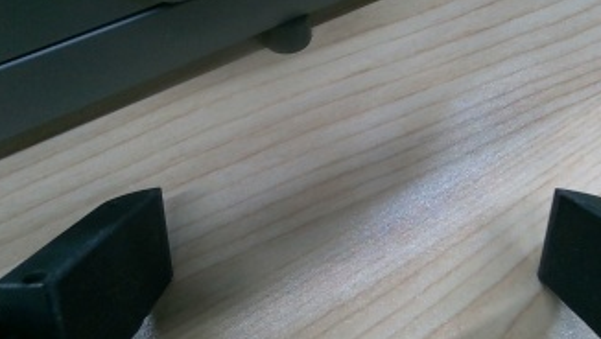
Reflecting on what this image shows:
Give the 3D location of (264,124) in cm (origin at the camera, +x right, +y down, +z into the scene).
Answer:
(-1.3, -1.7, 15.3)

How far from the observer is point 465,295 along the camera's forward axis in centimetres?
11.9

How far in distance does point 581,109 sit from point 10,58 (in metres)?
0.20

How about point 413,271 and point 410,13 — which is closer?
point 413,271

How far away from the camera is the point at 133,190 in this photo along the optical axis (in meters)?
0.14

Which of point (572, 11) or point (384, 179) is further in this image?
point (572, 11)

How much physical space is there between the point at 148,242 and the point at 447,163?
0.10 m

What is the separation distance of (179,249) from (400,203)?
74 mm

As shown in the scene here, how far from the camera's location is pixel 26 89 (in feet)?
0.41

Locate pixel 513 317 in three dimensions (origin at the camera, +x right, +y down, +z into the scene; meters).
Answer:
(0.064, 0.044, 0.116)

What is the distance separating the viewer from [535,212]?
13.3 cm

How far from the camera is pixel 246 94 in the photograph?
0.16 meters

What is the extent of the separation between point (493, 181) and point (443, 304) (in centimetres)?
4.9

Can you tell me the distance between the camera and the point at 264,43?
6.76 inches

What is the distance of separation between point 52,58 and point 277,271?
93 mm

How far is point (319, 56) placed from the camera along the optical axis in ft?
0.56

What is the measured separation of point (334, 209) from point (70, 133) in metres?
0.10

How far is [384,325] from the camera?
11.6cm

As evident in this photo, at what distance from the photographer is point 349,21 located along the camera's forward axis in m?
0.18

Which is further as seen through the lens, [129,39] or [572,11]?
[572,11]

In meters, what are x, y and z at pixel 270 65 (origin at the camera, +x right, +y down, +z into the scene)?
(-0.012, -0.043, 0.167)
